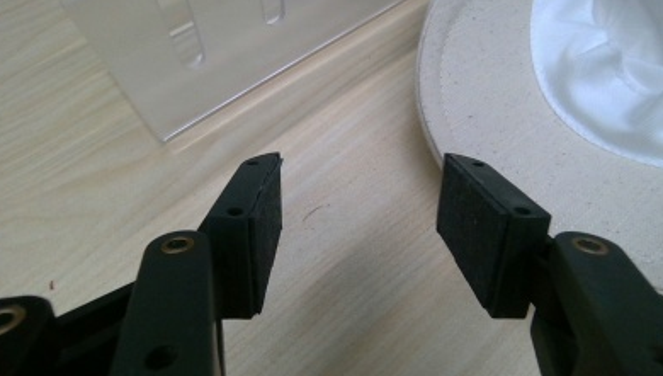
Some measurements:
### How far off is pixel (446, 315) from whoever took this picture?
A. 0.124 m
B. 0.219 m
A. 0.124 m

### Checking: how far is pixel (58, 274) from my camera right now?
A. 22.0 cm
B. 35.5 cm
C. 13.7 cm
C. 13.7 cm

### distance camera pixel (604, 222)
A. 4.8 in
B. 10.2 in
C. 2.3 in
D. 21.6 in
A. 4.8 in

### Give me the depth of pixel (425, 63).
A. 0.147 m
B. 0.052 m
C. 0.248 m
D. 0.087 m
A. 0.147 m

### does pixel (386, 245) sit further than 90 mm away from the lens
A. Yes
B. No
A. Yes

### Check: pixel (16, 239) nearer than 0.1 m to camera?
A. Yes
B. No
B. No

